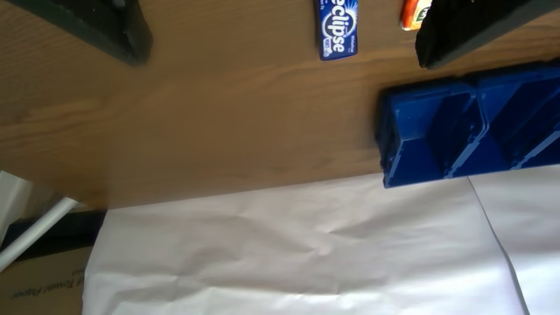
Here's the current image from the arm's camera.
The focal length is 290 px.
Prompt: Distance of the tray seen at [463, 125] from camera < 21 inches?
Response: yes

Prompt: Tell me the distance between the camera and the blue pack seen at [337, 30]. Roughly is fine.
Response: Depth: 11 inches.

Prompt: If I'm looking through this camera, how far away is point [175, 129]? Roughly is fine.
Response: Point [175, 129] sits about 17 inches away.

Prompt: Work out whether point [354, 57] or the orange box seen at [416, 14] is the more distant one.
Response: I'd go with point [354, 57].

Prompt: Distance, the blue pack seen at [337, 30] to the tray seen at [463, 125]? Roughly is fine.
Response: Looks like 9 inches.

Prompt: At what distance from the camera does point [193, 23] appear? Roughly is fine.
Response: About 11 inches from the camera.

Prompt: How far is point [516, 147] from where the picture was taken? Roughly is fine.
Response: Roughly 17 inches.

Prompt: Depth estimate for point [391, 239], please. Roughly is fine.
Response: The depth is 21 inches.

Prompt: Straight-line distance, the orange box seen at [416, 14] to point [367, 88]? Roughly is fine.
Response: My estimate is 5 inches.

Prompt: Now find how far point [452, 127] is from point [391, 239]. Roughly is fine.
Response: Best guess: 9 inches.

